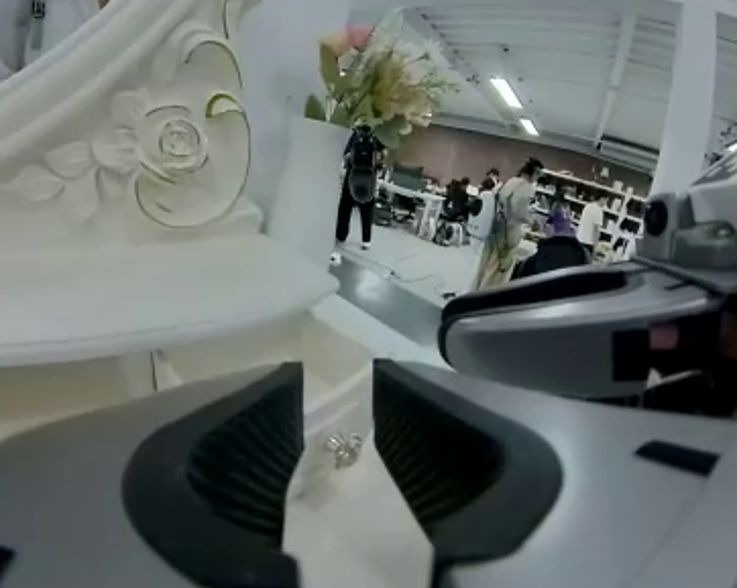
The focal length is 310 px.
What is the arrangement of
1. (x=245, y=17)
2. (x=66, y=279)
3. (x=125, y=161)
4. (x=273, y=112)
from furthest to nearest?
(x=273, y=112)
(x=245, y=17)
(x=125, y=161)
(x=66, y=279)

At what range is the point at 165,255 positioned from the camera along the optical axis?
0.24m

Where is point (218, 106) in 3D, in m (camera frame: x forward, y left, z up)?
(0.225, 0.137, 0.167)

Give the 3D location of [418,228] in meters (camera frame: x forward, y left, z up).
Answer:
(4.850, -0.813, 1.024)

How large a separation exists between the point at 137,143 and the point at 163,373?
17.9 cm

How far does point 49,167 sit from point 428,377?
0.920 feet

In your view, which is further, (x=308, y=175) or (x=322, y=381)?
(x=308, y=175)

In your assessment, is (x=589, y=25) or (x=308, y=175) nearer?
(x=308, y=175)

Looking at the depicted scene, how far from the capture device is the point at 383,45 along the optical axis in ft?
0.80

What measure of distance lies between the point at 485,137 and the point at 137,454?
527.9cm

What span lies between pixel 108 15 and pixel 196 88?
9.7 centimetres

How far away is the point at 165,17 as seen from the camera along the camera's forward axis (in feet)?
0.46

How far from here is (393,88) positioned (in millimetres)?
274

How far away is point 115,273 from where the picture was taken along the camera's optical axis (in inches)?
7.53

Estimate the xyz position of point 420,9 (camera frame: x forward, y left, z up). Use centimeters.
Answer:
(227.8, -62.2, 283.9)

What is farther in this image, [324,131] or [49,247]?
[324,131]

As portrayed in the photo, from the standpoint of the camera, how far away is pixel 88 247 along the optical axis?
19.8 centimetres

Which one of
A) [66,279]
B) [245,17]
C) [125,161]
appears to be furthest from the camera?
[245,17]

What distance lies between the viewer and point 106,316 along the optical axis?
154 mm

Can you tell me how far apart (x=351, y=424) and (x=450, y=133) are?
4980mm

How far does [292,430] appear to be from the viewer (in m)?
0.11

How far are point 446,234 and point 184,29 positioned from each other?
4.98 metres

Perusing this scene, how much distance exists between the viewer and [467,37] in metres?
2.66
